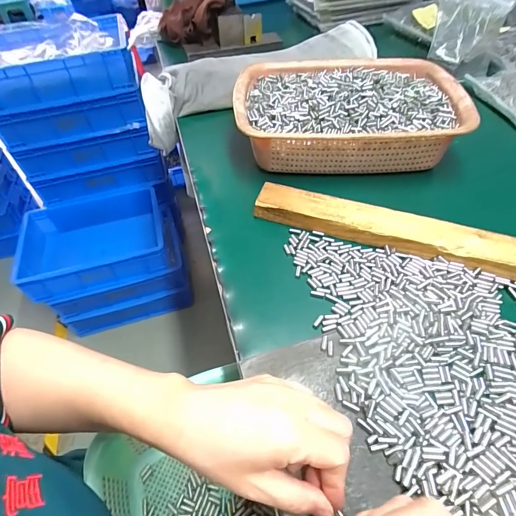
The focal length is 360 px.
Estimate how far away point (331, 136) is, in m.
0.456
